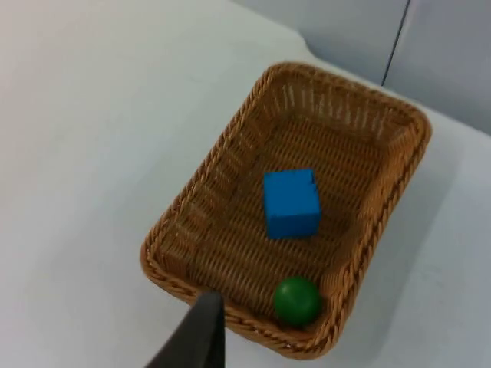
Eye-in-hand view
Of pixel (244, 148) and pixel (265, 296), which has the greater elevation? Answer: pixel (244, 148)
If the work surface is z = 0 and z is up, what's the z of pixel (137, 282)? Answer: roughly 0.0 cm
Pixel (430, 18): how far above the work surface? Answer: roughly 9.1 cm
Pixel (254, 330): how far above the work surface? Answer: roughly 6.5 cm
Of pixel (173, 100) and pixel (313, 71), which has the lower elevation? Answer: pixel (173, 100)
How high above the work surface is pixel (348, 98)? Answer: roughly 5.4 cm
